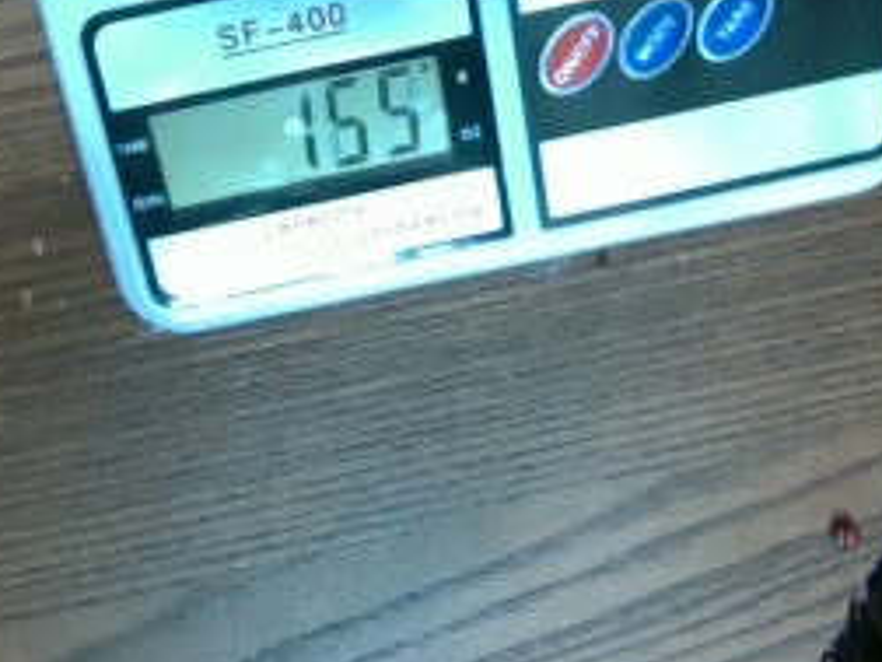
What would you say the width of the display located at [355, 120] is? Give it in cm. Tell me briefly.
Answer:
Measured across, the display located at [355, 120] comes to 1.8 cm.
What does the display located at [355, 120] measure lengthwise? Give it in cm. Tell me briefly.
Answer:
End to end, the display located at [355, 120] spans about 5.2 cm.
